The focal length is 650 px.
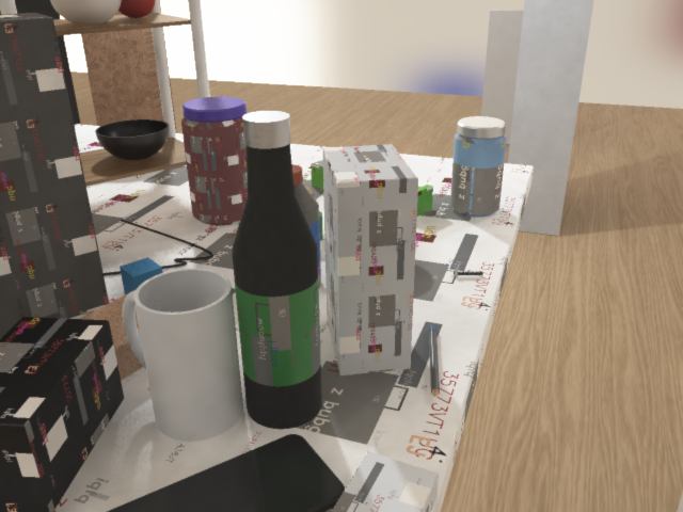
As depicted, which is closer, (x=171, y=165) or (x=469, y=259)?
(x=469, y=259)

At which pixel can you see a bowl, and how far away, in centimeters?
(86, 10), 93.0 centimeters

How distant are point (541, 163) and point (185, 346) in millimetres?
2275

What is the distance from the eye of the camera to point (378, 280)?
511mm

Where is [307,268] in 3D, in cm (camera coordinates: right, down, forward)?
(-2.3, 0.8, 44.2)

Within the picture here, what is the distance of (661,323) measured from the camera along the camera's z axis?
78.78 inches

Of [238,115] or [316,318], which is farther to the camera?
[238,115]

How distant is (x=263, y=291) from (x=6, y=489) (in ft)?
0.67

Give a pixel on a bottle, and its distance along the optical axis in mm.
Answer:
(276, 284), 434 mm

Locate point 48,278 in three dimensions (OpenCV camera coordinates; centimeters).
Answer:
(-27.7, 2.2, 61.0)

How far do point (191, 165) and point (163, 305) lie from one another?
0.36 meters

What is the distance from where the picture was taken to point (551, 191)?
2528mm

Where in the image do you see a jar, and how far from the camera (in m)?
[478,165], 0.819 m

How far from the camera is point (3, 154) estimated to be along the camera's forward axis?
549 millimetres

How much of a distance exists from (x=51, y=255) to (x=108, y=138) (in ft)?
1.58

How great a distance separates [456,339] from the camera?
595 millimetres

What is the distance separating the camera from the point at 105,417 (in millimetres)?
489

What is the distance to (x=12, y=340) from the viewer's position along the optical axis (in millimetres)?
465

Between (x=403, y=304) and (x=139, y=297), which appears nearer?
(x=139, y=297)

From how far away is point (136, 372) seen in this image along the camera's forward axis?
1.820 ft
